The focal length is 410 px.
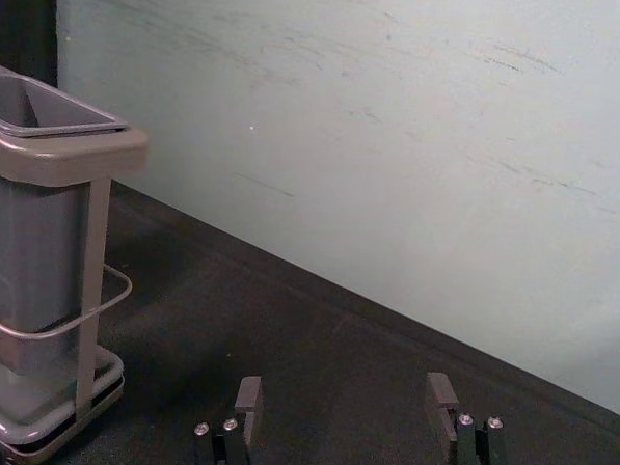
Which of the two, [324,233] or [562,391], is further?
[324,233]

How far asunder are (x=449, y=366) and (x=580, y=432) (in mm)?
121

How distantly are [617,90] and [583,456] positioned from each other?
473mm

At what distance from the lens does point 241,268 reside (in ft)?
1.32

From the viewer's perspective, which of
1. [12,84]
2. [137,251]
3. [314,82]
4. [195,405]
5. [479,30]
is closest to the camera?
[12,84]

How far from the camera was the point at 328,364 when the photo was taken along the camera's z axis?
1.066ft

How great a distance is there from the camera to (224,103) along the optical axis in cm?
72.8

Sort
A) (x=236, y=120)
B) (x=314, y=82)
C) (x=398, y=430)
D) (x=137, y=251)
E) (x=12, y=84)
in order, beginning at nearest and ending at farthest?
(x=12, y=84), (x=398, y=430), (x=137, y=251), (x=314, y=82), (x=236, y=120)

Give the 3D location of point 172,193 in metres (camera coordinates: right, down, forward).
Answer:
(-0.277, -0.079, 0.831)

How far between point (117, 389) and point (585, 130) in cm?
64.6

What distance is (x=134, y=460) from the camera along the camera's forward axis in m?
0.22

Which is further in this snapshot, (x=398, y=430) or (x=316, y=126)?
(x=316, y=126)

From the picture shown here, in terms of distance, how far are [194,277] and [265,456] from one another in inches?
6.83

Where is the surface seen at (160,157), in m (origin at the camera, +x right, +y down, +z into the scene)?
(-0.295, -0.149, 0.810)

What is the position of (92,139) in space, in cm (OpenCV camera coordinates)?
(-8.1, -3.5, 15.3)

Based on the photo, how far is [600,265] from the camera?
620mm

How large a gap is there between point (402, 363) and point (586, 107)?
46.8 centimetres

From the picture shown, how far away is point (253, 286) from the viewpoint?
0.38m

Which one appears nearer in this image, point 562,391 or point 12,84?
point 12,84

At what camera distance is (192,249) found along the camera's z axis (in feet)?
1.33

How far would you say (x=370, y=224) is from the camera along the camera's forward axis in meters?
0.72

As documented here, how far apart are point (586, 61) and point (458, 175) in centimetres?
22.1

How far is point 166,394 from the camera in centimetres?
25.7
